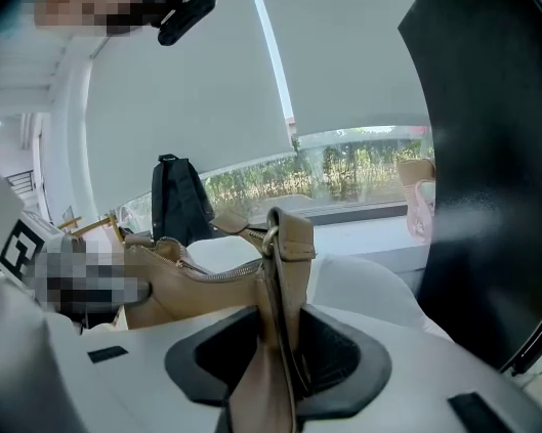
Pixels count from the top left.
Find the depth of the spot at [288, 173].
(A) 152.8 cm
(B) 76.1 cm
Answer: (B)
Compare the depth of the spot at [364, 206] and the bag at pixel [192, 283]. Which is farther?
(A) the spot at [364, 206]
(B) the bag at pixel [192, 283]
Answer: (A)
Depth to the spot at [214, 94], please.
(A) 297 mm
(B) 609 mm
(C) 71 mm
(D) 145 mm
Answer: (B)
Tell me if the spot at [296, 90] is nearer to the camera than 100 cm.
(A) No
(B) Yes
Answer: (B)
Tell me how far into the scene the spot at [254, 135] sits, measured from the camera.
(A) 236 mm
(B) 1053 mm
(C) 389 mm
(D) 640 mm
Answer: (D)
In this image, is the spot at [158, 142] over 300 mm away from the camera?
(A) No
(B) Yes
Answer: (B)
